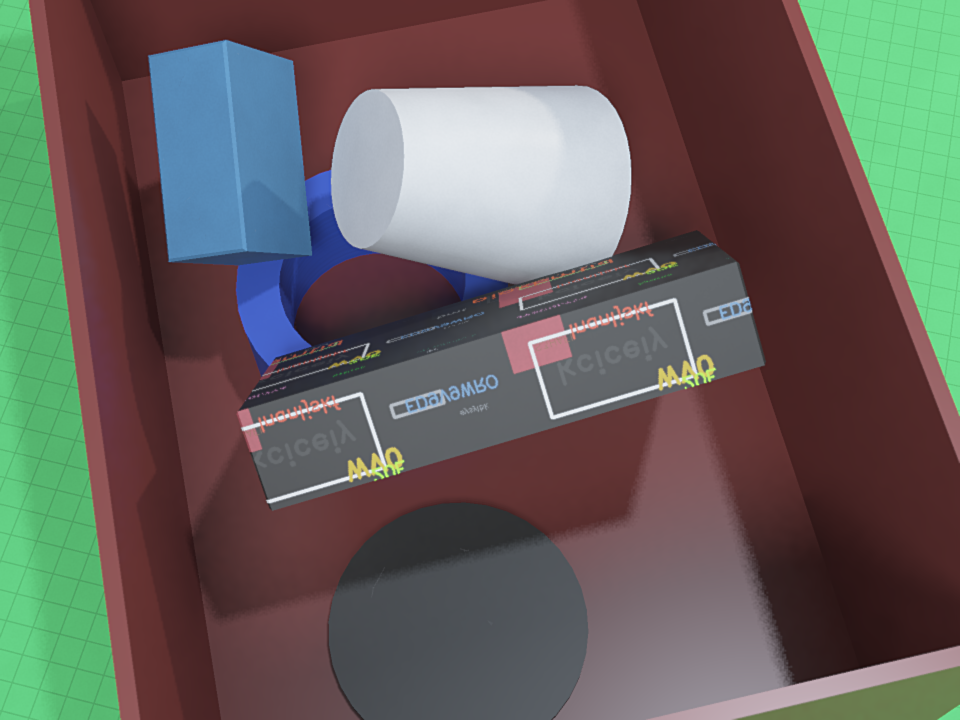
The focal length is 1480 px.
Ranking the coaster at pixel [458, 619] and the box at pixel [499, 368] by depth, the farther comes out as the coaster.
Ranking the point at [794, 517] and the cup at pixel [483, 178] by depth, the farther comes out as the point at [794, 517].
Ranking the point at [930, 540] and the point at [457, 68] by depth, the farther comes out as the point at [457, 68].
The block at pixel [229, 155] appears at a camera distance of five hundred forty-seven millimetres.
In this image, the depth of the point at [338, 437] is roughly four hundred eighty-two millimetres.
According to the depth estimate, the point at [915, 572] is five hundred one millimetres from the camera.
